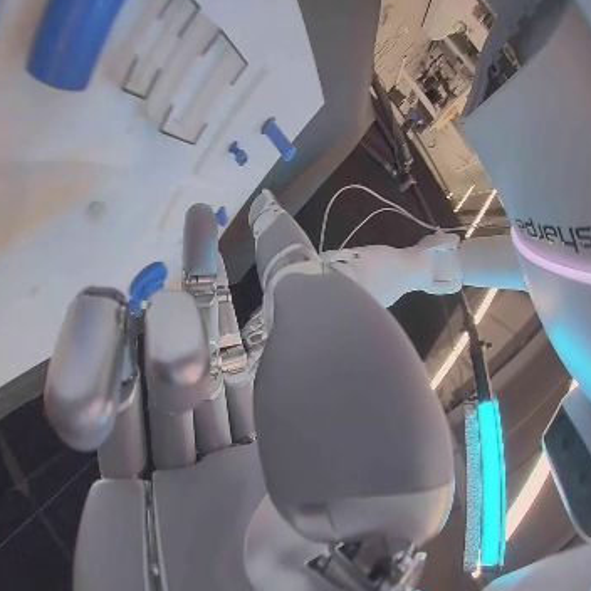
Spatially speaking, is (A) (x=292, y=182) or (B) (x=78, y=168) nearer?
(B) (x=78, y=168)

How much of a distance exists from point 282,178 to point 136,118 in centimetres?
33.5

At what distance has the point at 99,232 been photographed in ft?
0.496

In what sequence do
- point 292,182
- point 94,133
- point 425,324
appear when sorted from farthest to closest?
point 425,324 > point 292,182 > point 94,133

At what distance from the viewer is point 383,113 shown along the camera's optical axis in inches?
23.28

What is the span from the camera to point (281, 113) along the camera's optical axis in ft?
0.801

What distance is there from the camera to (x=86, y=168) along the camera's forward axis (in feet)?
0.338

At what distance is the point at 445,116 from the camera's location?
1.897 meters

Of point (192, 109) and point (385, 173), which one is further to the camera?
point (385, 173)

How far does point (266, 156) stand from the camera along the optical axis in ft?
0.985

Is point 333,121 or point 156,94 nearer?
point 156,94

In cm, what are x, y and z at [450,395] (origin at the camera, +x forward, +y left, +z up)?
(217.3, -179.6, -87.9)

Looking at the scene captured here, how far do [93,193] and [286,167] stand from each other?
0.330 meters

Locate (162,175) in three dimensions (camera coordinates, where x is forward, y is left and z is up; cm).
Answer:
(17.3, 12.0, 9.0)

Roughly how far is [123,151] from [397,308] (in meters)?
1.180

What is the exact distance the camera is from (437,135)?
273.5 centimetres

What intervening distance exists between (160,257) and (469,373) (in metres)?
3.060

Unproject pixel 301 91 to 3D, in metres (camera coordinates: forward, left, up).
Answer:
(0.239, -0.012, 0.202)

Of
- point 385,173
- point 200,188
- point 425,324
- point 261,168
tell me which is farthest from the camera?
point 425,324

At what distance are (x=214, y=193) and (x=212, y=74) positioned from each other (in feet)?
0.507

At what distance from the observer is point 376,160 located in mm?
684

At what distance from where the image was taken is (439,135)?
271.8cm

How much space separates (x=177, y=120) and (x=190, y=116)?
1.1 cm
